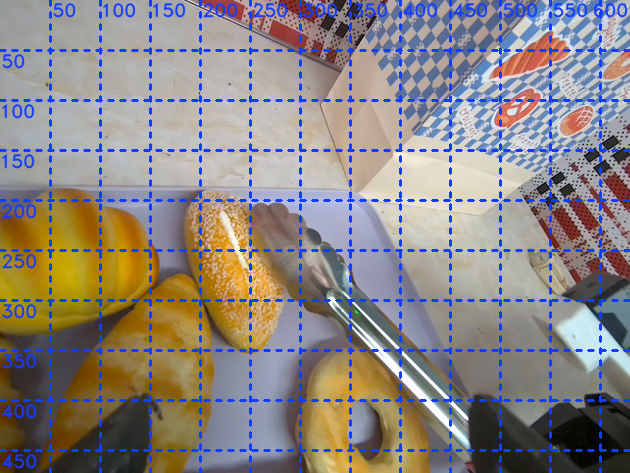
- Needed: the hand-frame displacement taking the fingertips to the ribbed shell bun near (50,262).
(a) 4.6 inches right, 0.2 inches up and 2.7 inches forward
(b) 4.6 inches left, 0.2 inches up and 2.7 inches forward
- b
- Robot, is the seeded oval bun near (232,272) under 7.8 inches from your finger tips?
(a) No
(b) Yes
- b
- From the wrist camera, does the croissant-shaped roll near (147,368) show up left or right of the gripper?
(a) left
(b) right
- a
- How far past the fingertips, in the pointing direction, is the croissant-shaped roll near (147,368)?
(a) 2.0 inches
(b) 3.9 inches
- a
